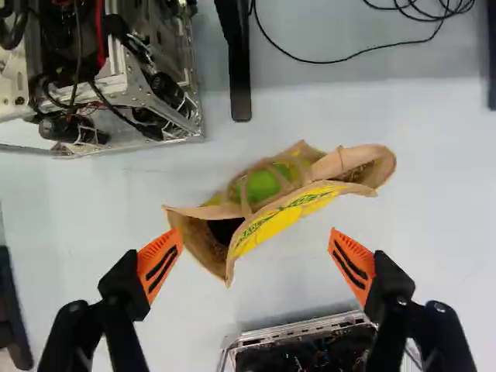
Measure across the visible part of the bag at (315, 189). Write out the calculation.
Physical size ≈ 45.0 cm
Opposite edges: (188, 249), (392, 153)
Size in the image = sqrt((392 - 188)^2 + (249 - 153)^2) = 225 px
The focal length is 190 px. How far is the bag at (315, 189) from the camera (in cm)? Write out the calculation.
Depth = focal length * physical size / size in the image = 190 * 45.0 / 225 = 38.0 cm
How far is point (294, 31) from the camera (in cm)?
61.8
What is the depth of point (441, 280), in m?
0.657
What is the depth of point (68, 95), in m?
0.267
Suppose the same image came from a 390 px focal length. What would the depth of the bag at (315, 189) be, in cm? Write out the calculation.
Depth = focal length * physical size / size in the image = 390 * 45.0 / 225 = 78.0 cm
